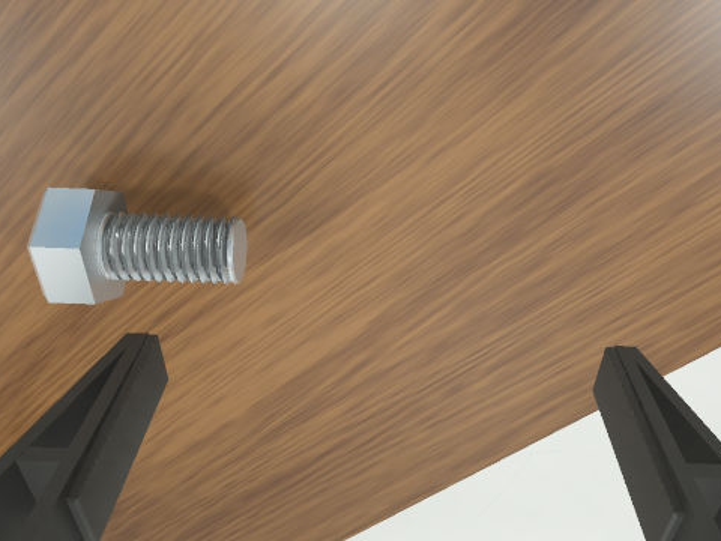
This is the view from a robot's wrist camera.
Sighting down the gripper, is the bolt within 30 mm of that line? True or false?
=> False
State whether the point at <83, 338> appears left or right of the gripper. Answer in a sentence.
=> Pretty sure it's left.
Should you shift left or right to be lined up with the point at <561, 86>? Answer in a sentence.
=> For the point at <561, 86>, it's right.
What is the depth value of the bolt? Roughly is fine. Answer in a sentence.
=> I'd say 167 mm.
